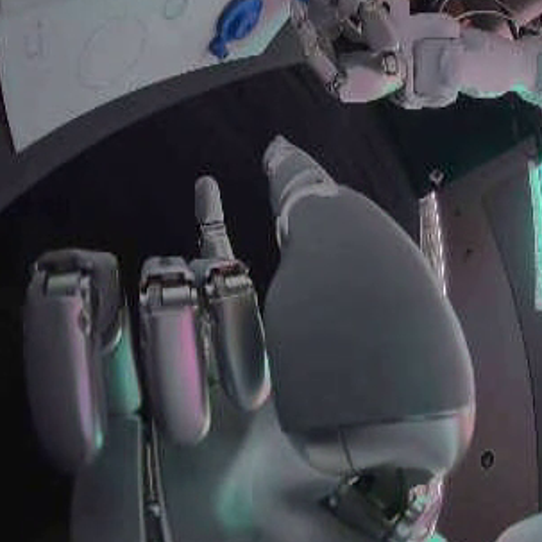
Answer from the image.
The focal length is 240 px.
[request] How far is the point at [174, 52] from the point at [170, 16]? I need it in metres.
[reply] 0.050 m.
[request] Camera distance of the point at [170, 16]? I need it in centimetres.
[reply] 15.2 cm.
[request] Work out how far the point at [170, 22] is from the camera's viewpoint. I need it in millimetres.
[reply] 158 mm.
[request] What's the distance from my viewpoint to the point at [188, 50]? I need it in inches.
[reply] 8.5 in.
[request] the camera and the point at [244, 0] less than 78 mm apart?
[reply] No.
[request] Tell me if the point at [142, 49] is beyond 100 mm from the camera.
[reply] Yes.
